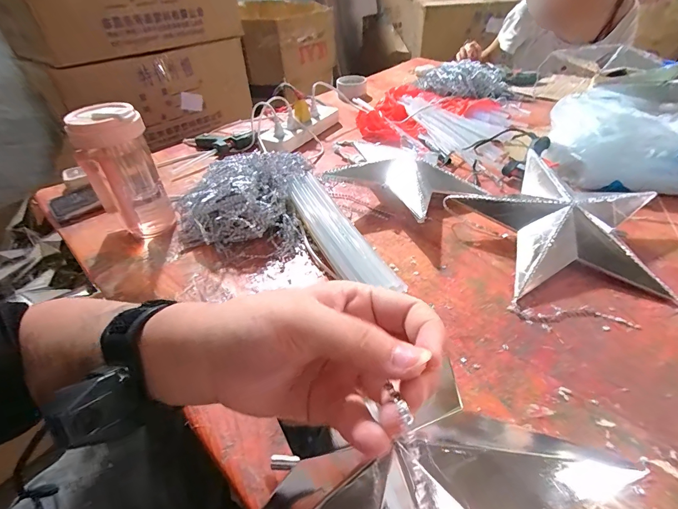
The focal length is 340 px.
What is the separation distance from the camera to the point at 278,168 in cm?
53.2

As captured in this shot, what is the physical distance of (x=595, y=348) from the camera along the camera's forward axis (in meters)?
0.334

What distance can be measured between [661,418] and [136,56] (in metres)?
1.965

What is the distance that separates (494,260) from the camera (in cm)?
43.5

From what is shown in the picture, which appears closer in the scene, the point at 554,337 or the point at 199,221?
the point at 554,337

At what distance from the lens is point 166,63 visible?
160.5 cm

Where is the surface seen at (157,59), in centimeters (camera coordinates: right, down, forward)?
(-83.9, -90.0, 157.5)

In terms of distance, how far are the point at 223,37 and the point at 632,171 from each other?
6.247ft

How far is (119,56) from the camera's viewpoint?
1471 mm

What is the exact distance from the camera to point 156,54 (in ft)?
5.185

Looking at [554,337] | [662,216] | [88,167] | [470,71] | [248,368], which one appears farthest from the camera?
[470,71]

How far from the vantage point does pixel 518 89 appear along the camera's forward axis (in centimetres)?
91.6

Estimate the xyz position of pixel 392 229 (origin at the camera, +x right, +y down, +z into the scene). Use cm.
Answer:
(7.9, -3.6, 50.2)

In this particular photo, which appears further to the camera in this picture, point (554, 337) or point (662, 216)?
point (662, 216)

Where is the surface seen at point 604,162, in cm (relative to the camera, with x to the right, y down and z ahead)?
(40.2, -13.9, 51.6)

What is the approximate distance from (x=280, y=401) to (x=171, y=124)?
1.781 m

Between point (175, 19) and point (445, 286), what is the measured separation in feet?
5.856

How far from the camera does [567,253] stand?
0.399 meters

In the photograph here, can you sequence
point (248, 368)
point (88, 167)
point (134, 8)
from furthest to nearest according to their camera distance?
point (134, 8)
point (88, 167)
point (248, 368)

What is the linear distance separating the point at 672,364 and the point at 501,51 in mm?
1239

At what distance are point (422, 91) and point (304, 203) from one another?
0.565 metres

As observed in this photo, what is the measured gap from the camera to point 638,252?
431 millimetres

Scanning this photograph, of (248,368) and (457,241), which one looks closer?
(248,368)
